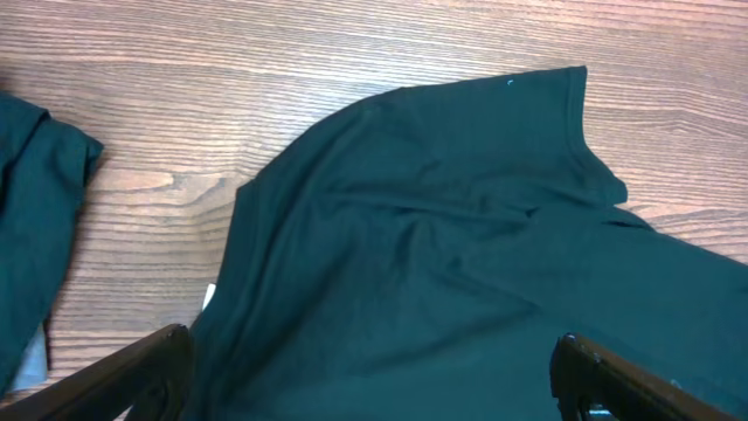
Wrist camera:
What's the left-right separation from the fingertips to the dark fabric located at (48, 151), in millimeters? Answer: left: 202 millimetres
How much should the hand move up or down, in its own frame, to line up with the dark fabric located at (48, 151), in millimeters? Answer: up: 3 millimetres
